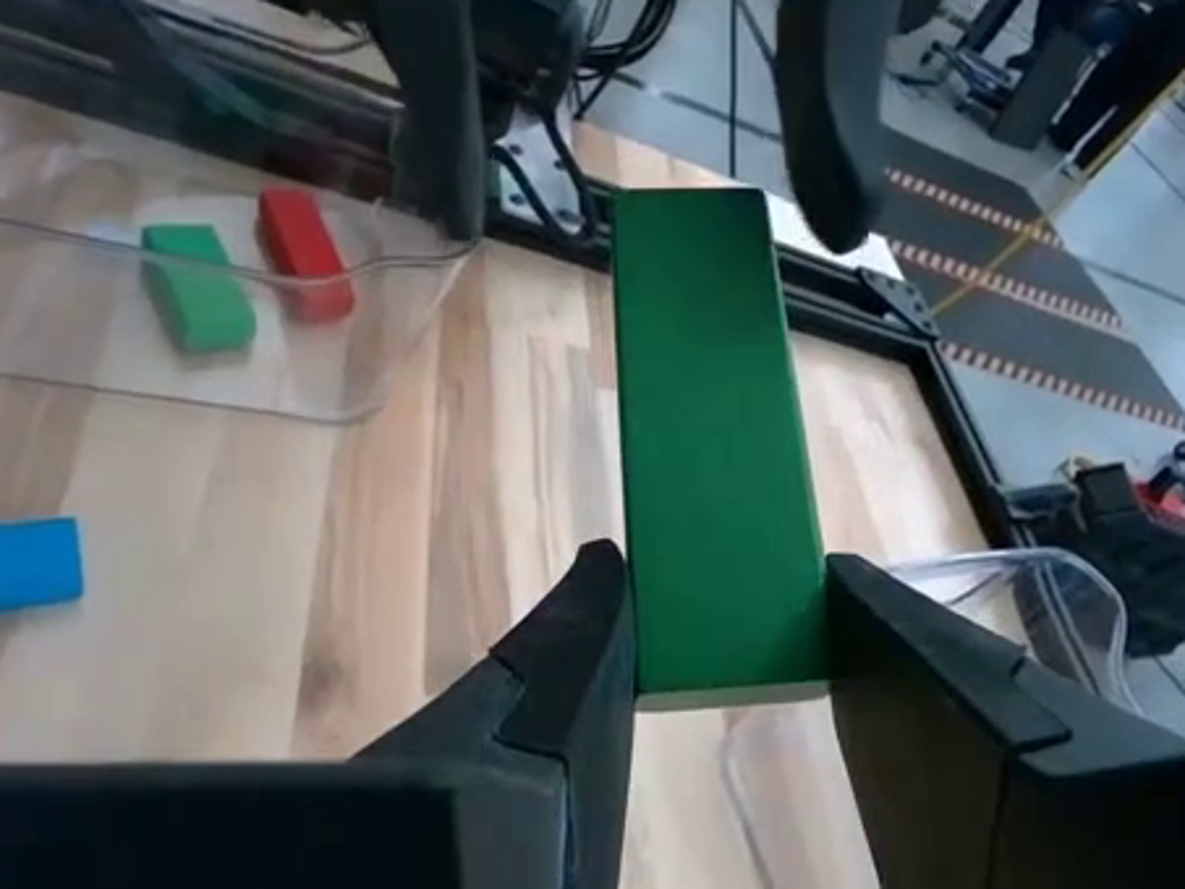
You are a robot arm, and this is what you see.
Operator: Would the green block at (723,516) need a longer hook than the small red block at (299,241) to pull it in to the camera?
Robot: no
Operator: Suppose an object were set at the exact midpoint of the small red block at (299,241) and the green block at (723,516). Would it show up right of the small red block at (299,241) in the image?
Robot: yes
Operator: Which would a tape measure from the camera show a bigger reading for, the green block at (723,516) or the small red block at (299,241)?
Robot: the small red block
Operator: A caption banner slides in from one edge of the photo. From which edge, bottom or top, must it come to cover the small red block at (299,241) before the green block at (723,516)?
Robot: top
